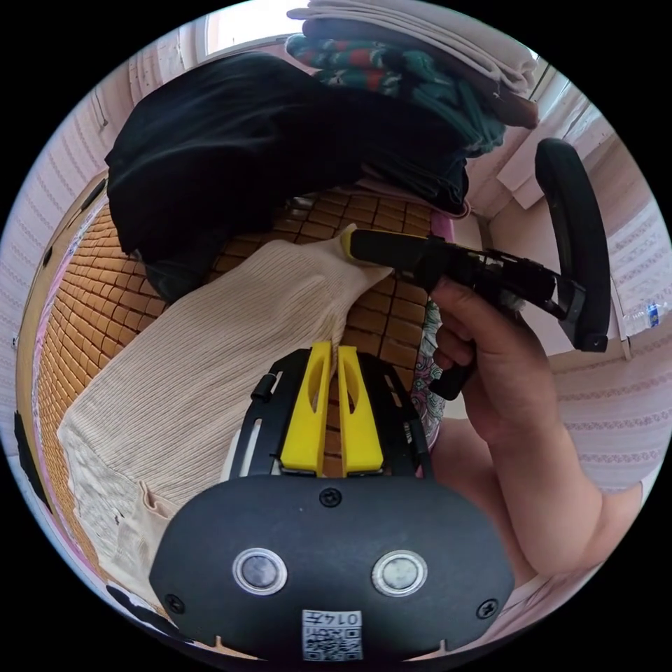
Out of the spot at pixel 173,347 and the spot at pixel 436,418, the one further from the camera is the spot at pixel 436,418.
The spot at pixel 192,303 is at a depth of 0.18 m.
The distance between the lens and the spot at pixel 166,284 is 0.18 m.
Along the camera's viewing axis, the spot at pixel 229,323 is 0.18 m out.
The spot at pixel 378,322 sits 0.21 m from the camera.
